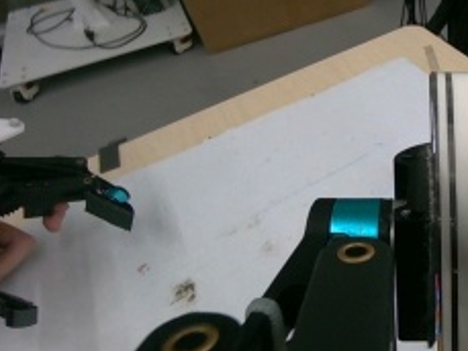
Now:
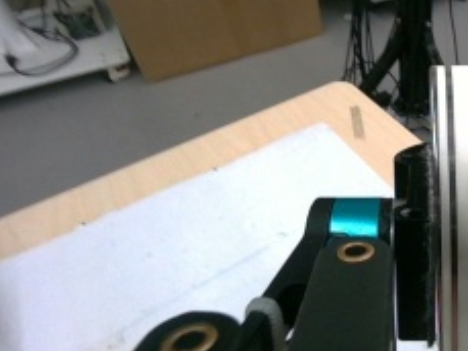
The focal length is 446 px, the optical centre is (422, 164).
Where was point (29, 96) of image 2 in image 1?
[106, 68]
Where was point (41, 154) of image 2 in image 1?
[121, 118]
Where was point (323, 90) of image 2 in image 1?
[398, 33]
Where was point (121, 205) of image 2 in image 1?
[236, 126]
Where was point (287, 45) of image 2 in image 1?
[335, 16]
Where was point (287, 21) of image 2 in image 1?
out of view
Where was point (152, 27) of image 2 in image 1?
[213, 0]
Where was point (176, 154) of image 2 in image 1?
[275, 86]
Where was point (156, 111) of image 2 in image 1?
[218, 79]
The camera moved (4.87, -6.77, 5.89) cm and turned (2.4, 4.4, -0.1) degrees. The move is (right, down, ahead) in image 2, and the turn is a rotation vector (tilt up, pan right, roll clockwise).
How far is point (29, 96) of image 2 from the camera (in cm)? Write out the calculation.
In image 1: (106, 68)
Lens distortion: small
With the camera's turn undone = (106, 68) rotated by (-2.4, -4.4, 0.1) degrees = (55, 82)
Disparity in x = 55 - 29 = 26 px
Pixels from centre = 55 - 422 = -367 px
Depth = (focal length × move right - pixels from centre × move ahead) / disparity = (446 × 4.87 - (-367) × 5.89) / 26 = (2172.02 - (-2161.63)) / 26 = 4333.65 / 26 = 166.7 cm
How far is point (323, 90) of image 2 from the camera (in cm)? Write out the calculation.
In image 1: (398, 33)
Lens distortion: small
With the camera's turn undone = (398, 33) rotated by (-2.4, -4.4, 0.1) degrees = (364, 52)
Disparity in x = 364 - 323 = 41 px
Pixels from centre = 364 - 422 = -58 px
Depth = (focal length × move right - pixels from centre × move ahead) / disparity = (446 × 4.87 - (-58) × 5.89) / 41 = (2172.02 - (-341.62)) / 41 = 2513.64 / 41 = 61.3 cm
